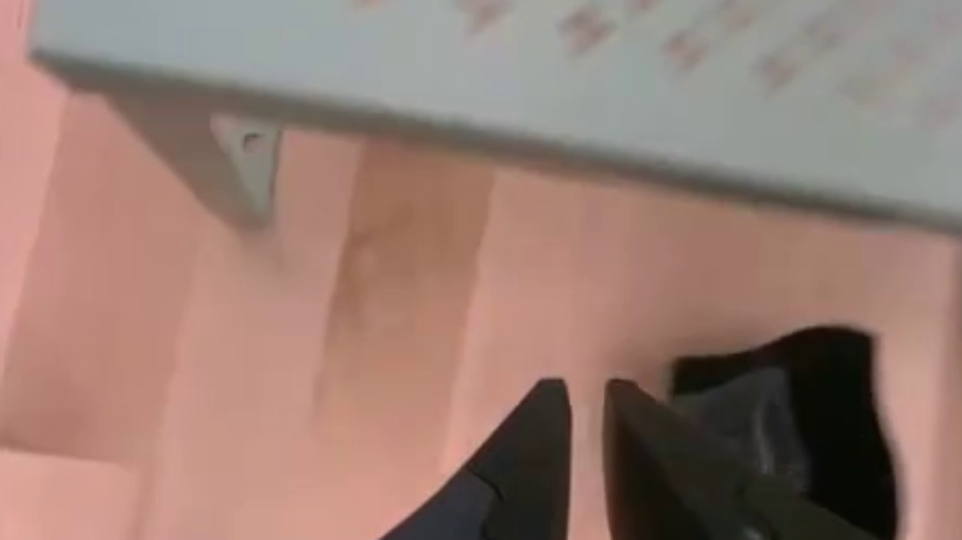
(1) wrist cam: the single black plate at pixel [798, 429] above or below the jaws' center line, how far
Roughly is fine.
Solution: 3 in down relative to the gripper axis.
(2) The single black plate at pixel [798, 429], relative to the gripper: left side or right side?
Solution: Easy: right.
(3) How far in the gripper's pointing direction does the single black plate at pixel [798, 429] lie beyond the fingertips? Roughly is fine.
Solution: About 6 in.
